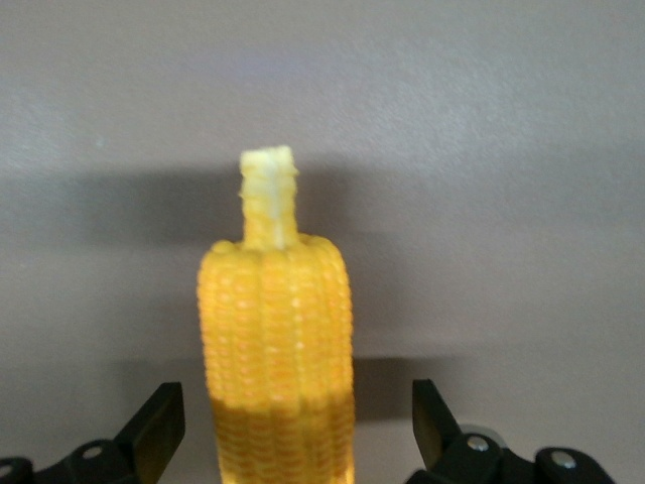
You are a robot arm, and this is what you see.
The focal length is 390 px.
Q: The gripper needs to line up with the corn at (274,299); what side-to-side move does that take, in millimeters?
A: left: 5 millimeters
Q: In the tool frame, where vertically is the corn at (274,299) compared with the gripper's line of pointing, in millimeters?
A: up: 47 millimeters
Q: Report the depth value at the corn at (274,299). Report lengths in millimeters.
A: 120 millimeters
